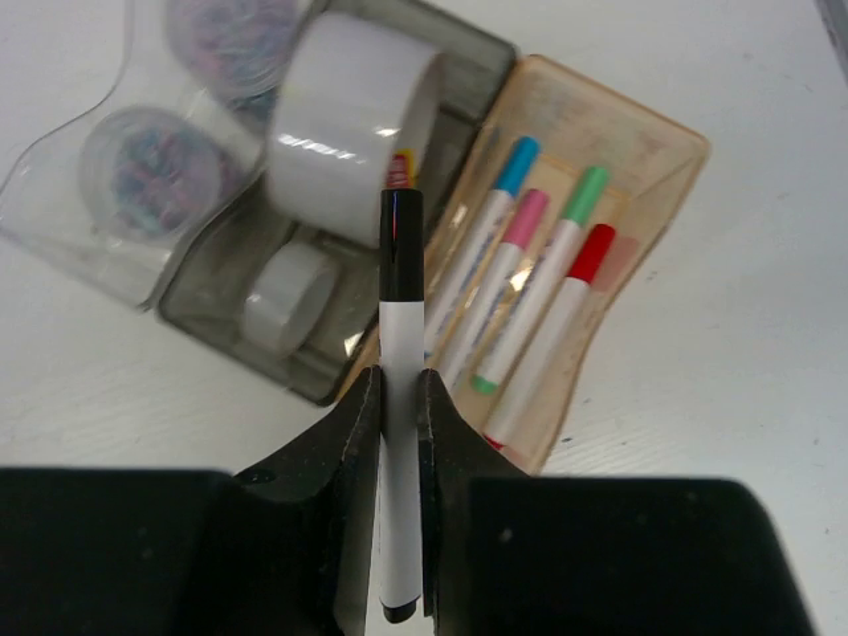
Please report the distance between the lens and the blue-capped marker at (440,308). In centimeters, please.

25.0 centimeters.

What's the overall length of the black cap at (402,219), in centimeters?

2.8 centimeters.

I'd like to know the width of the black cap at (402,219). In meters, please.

0.011 meters.

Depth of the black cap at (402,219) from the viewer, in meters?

0.131 meters.

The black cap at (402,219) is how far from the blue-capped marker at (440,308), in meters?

0.120 meters.

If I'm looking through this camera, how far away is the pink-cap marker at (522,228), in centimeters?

25.3 centimeters.

